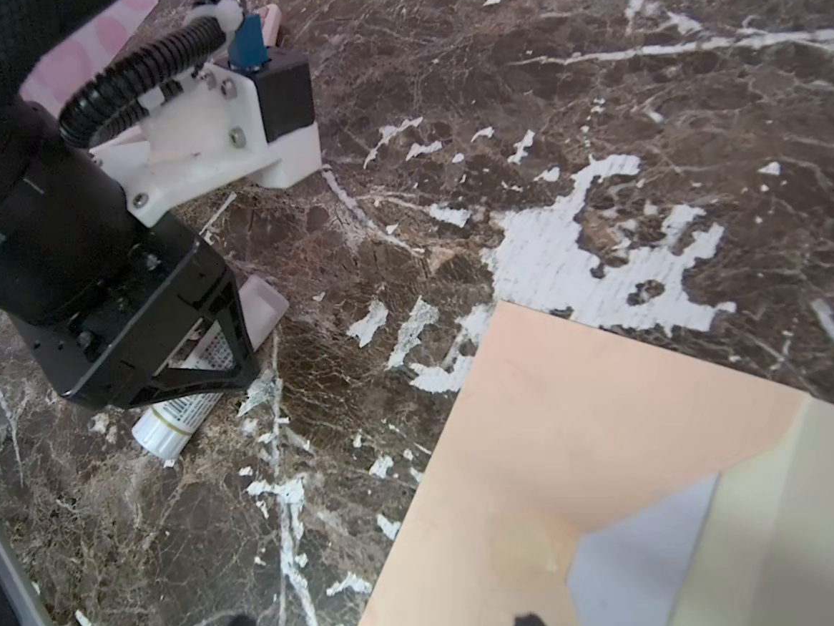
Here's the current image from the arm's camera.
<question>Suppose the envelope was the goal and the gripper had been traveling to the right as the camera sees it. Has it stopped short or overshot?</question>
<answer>stopped short</answer>
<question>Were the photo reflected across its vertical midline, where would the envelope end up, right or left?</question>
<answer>left</answer>
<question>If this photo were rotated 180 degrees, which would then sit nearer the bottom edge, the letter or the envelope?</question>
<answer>the envelope</answer>
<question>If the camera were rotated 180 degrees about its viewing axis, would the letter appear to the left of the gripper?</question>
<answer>yes</answer>
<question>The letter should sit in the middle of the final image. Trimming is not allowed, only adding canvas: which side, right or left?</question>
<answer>right</answer>
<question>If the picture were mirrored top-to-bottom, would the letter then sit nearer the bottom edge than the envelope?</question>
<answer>no</answer>
